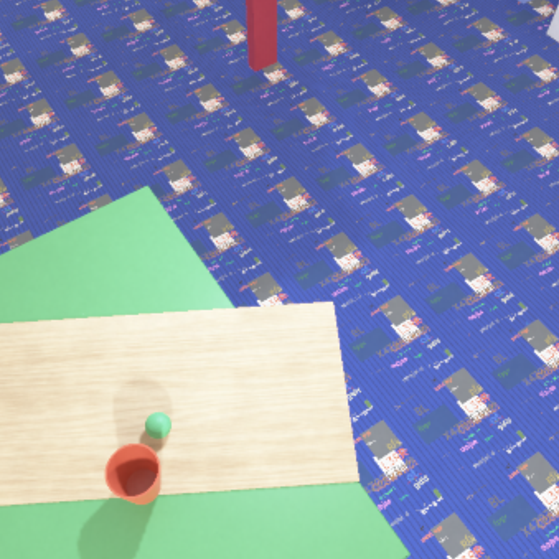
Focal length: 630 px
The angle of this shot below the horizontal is 57°.
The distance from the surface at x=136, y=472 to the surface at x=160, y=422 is 80 mm.
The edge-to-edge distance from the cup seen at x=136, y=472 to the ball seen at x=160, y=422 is 36 mm.
